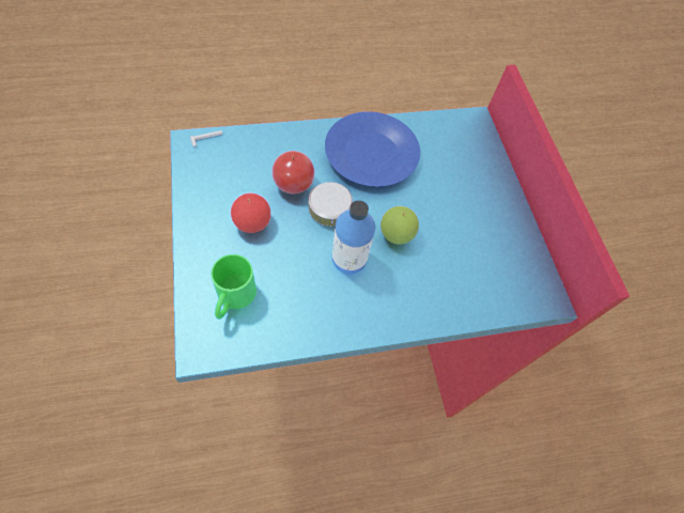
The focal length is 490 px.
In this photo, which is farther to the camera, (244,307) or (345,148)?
(345,148)

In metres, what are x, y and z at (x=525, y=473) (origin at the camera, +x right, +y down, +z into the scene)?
(0.618, 0.734, 1.639)

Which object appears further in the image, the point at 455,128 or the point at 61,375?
the point at 61,375

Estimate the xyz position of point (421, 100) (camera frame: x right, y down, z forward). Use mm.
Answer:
(401, -783, 2446)

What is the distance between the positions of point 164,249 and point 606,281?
5.271 feet

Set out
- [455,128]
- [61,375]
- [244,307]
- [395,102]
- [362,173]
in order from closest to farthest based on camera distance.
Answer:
[244,307], [362,173], [455,128], [61,375], [395,102]

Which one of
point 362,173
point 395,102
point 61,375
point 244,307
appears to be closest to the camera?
point 244,307

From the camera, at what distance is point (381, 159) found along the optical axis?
3.355 feet

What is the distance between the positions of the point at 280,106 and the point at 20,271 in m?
1.31

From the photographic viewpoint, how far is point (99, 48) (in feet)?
8.01

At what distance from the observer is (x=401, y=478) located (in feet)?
5.26

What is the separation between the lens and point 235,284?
0.86 m

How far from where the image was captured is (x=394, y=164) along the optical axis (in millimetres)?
1020

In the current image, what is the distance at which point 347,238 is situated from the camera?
791 mm

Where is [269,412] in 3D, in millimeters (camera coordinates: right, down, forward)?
(-248, 534, 1669)

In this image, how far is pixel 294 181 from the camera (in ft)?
2.99

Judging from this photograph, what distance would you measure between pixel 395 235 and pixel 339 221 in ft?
0.45

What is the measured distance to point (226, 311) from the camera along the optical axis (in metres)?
0.81

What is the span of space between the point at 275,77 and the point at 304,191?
1681 mm

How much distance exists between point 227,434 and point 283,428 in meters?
0.19

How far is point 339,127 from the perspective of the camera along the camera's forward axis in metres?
1.04

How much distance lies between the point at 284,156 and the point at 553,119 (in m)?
2.00

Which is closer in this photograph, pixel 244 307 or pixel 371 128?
pixel 244 307
